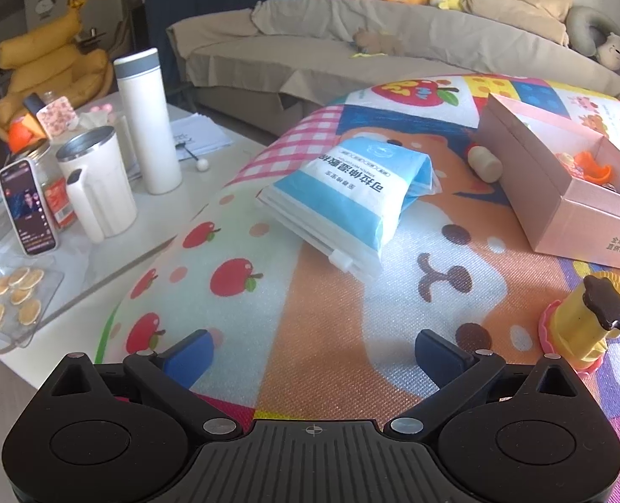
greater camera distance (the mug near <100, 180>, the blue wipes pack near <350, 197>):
The mug
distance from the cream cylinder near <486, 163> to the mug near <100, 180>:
43.7 cm
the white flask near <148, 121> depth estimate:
38.5 cm
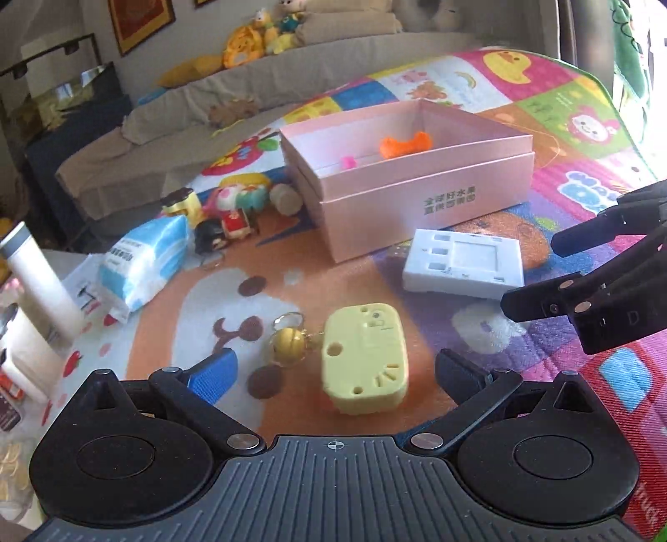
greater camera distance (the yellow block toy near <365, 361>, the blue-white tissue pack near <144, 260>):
The blue-white tissue pack
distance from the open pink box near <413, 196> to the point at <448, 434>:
18.3 cm
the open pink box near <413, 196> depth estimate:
21.7 cm
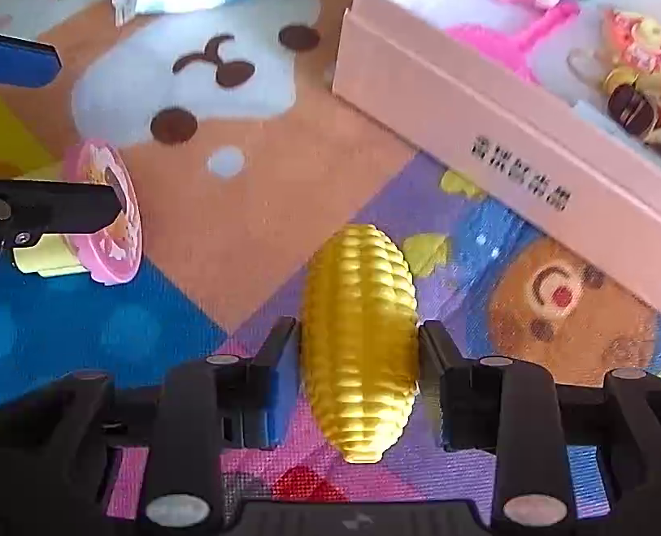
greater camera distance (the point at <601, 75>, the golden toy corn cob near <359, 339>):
The point at <601, 75>
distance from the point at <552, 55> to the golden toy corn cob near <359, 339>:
27.4 cm
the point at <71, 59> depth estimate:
29.0 cm
